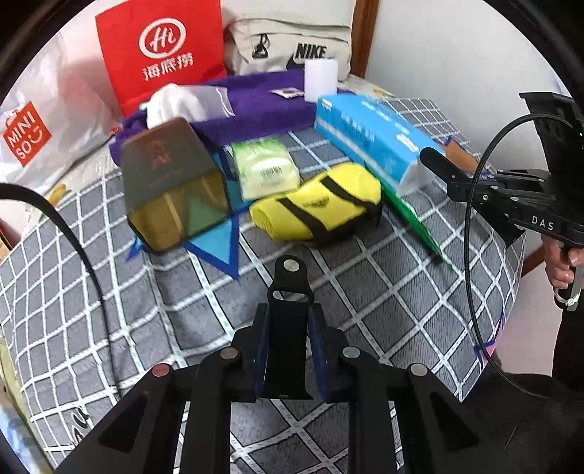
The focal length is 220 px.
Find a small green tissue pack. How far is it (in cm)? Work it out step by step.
Pixel: (265, 168)
Opposite edges: (236, 173), (293, 160)
Apparent size = √((293 - 236)² + (173 - 160)²) = 58 px
Real size ≈ 5.1 cm
Depth = focal length · real size / apparent size = 220 · 5.1 / 58 = 19.3 cm
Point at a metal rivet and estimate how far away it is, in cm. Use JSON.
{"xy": [291, 265], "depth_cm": 13.9}
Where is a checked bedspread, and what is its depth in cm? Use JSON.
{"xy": [383, 291], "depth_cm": 16.9}
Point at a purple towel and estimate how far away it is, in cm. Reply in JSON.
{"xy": [262, 101], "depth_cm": 31.5}
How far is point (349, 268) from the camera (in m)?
0.176
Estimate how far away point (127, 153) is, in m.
0.155
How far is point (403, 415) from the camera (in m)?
0.054
